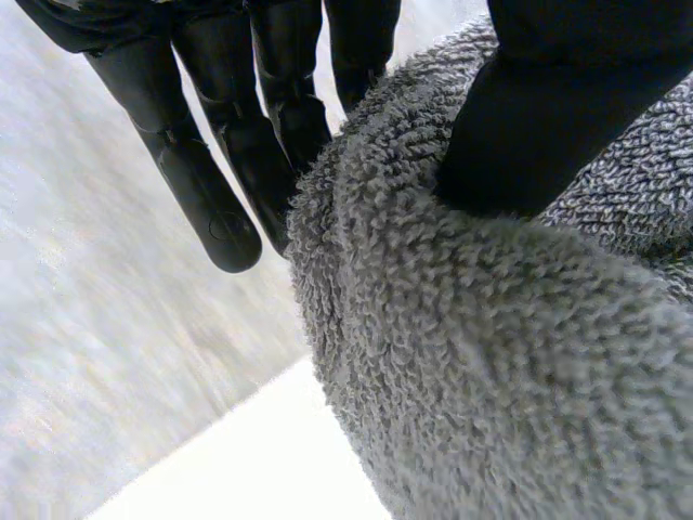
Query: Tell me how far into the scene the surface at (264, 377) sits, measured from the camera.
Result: 62.3 cm.
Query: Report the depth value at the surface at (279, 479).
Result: 38.1 cm.
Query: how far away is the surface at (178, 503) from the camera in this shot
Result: 43.1 cm.
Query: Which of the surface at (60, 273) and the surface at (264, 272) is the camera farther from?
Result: The surface at (264, 272).
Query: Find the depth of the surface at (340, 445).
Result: 38.2 cm.
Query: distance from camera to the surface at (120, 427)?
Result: 51.8 cm.
